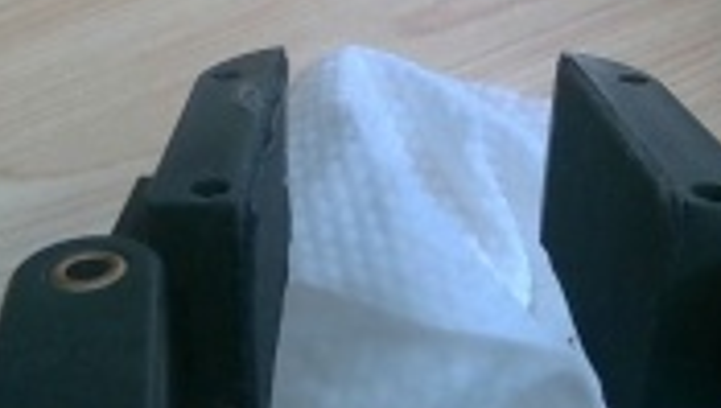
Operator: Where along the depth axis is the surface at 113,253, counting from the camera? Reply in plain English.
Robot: The depth is 0.073 metres.
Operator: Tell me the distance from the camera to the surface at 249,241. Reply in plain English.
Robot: It's roughly 0.078 metres from the lens.
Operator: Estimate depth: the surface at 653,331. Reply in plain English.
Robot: I'd say 0.080 metres.
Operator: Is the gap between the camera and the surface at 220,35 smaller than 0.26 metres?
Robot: Yes
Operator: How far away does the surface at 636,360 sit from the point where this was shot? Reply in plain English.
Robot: 0.084 metres from the camera.
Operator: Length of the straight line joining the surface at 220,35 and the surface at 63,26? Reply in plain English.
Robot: It's about 0.033 metres.
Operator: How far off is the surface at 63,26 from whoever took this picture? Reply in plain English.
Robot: Maybe 0.186 metres.
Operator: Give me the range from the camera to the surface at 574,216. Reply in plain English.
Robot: About 0.101 metres from the camera.
